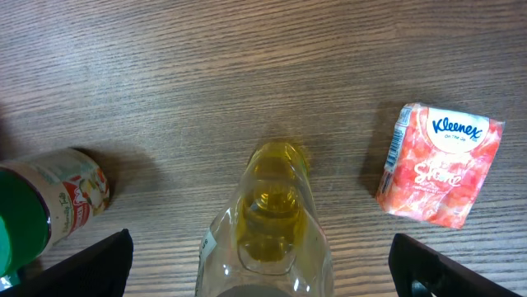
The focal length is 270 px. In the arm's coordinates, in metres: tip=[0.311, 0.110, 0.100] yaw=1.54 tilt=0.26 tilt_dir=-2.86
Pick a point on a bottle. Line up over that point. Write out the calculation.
Bottle: pixel (53, 185)
Spot straight below the gripper: (273, 166)
Error right in the image ≈ -0.141 m
Error up in the image ≈ -0.004 m
Image right, in the arm's axes = (cos(yaw), sin(yaw)) = (cos(1.54), sin(1.54)) = (0.031, 1.000)
Image up, in the arm's axes = (-sin(yaw), cos(yaw)) = (-1.000, 0.031)
Move = error right · image right + error up · image up = -0.141 · (0.031, 1.000) + (-0.004) · (-1.000, 0.031) = (0.000, -0.141) m
Target = tip + move = (0.311, 0.110) + (0.000, -0.141) = (0.311, -0.031) m
Length of the move = √(0.000² + (-0.141)²) = 0.141 m
Lined up to begin with (within 0.02 m)? 0.141 ≥ 0.02, so no
